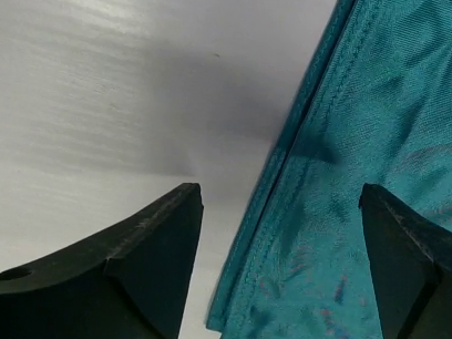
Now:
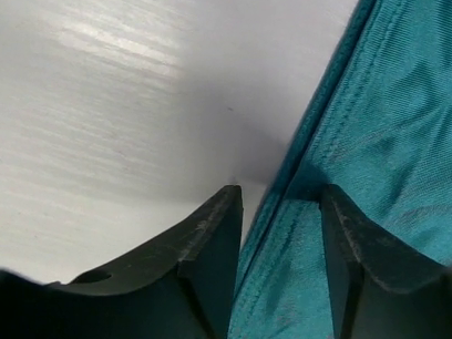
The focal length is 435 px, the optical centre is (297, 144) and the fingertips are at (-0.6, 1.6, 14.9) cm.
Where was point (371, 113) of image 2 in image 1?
[380, 50]
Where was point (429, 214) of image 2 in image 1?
[437, 154]
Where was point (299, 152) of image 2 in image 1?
[310, 92]
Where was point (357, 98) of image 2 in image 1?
[366, 34]
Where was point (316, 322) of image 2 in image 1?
[329, 266]
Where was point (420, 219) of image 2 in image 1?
[428, 160]
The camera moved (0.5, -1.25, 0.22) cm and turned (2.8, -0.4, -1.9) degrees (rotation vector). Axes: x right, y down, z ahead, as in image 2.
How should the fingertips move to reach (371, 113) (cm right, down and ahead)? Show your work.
In image 1: (380, 50)
Lens distortion: small
Without the rotation = (380, 50) rotated by (-2.8, 0.4, 1.9) degrees = (385, 75)
Disparity in y = 75 - 113 = -38 px
Pixels from centre = 75 - 144 = -69 px
Depth = (focal length × move down - pixels from centre × move ahead) / disparity = (435 × (-1.25) - (-69) × 0.22) / (-38) = (-543.75 - (-15.18)) / (-38) = -528.57 / (-38) = 13.9 cm
Right of the camera = (x - centre x) × depth / focal length = (371 - 297) × 13.9 / 435 = 2.4 cm
Down from the camera = (y - centre y) × depth / focal length = (113 - 144) × 13.9 / 435 = -1.0 cm
From the fingertips = (right, down, depth) - fingertips = (2.4, -1.0, 13.9) - (-0.6, 1.6, 14.9) = (3.0, -2.6, -1.0) cm
If I closed now, would that point be between the fingertips? no
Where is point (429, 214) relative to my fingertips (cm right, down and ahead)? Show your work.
In image 1: (437, 154)
Lens distortion: small
Without the rotation = (437, 154) rotated by (-2.8, 0.4, 1.9) degrees = (440, 180)
Disparity in y = 180 - 214 = -34 px
Pixels from centre = 180 - 144 = 36 px
Depth = (focal length × move down - pixels from centre × move ahead) / disparity = (435 × (-1.25) - 36 × 0.22) / (-34) = (-543.75 - 7.92) / (-34) = -551.67 / (-34) = 16.2 cm
Right of the camera = (x - centre x) × depth / focal length = (429 - 297) × 16.2 / 435 = 4.9 cm
Down from the camera = (y - centre y) × depth / focal length = (214 - 144) × 16.2 / 435 = 2.6 cm
From the fingertips = (right, down, depth) - fingertips = (4.9, 2.6, 16.2) - (-0.6, 1.6, 14.9) = (5.5, 1.0, 1.3) cm
If I closed now, would that point be between the fingertips? no
